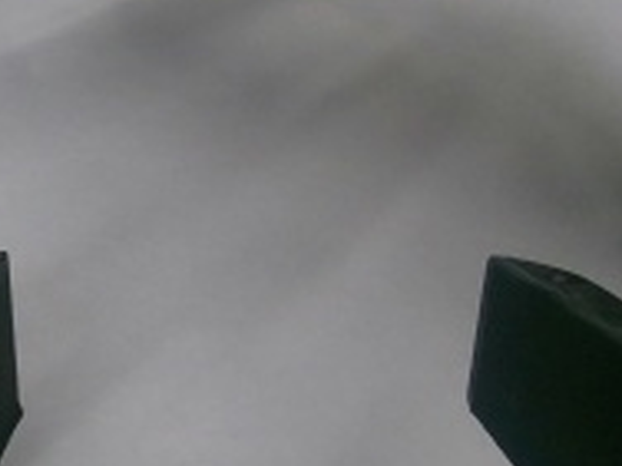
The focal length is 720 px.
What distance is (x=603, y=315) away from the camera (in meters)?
0.089

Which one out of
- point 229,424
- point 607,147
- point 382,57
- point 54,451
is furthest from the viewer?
point 607,147

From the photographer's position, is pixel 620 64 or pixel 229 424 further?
pixel 620 64

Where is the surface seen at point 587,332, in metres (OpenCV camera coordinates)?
(0.031, 0.012, 0.089)

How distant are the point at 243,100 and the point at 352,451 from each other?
104 mm

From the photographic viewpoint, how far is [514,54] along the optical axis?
0.321m

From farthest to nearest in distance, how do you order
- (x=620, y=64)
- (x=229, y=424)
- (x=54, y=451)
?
(x=620, y=64), (x=229, y=424), (x=54, y=451)

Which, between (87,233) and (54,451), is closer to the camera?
(54,451)

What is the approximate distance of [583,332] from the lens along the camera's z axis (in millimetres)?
89

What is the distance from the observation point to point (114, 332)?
15.3 cm

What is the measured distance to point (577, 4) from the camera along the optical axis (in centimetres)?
37.9

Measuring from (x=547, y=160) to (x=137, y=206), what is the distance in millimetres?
178

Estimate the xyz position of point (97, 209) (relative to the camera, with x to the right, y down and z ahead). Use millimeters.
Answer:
(-51, -6, 166)

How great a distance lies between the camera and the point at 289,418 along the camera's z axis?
0.169 metres

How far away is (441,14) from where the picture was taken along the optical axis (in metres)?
0.304

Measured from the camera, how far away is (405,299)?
0.212m

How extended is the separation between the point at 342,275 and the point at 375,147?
54 millimetres

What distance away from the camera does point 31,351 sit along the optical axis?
0.140 meters

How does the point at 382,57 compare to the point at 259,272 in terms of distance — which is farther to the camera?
the point at 382,57

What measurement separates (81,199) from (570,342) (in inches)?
4.49

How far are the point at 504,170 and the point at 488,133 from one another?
0.015m

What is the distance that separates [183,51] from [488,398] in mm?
142

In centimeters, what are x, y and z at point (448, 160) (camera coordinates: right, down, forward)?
(4.4, -2.4, 25.7)
